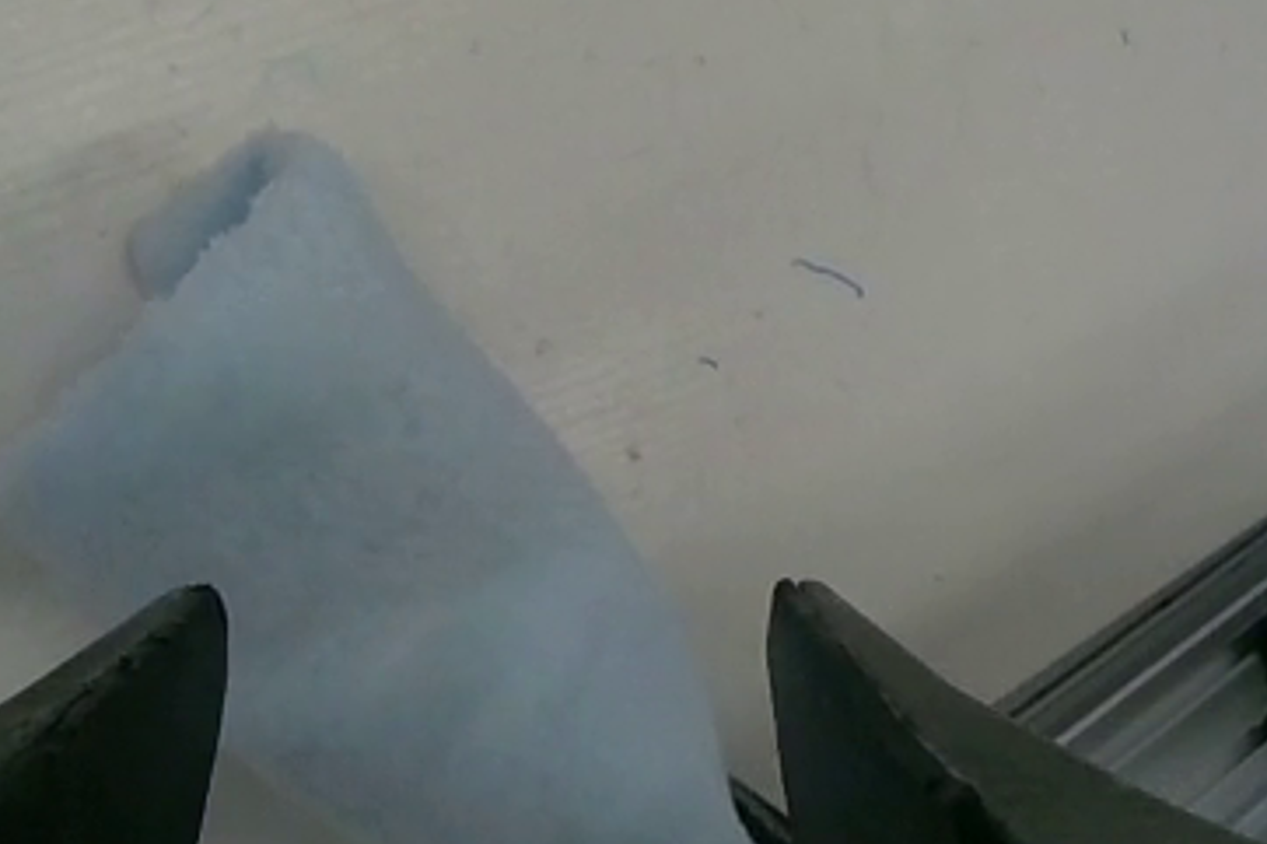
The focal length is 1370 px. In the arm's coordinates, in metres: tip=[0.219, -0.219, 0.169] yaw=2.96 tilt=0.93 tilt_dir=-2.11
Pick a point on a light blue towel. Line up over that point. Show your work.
Light blue towel: at (463, 674)
Going straight down, the gripper lands at: (285, 515)
Error right in the image ~ 0.028 m
Error up in the image ~ -0.027 m
Image right, in the arm's axes = (cos(yaw), sin(yaw)) = (cos(2.96), sin(2.96)) = (-0.984, 0.181)
Image up, in the arm's axes = (-sin(yaw), cos(yaw)) = (-0.181, -0.984)
Move = error right * image right + error up * image up = 0.028 * (-0.984, 0.181) + (-0.027) * (-0.181, -0.984) = (-0.023, 0.032) m
Goal = tip + move = (0.219, -0.219) + (-0.023, 0.032) = (0.196, -0.187) m
Length of the move = sqrt((-0.023)**2 + 0.032**2) = 0.039 m
Lined up before the move (within 0.02 m)? 0.039 >= 0.02, so no
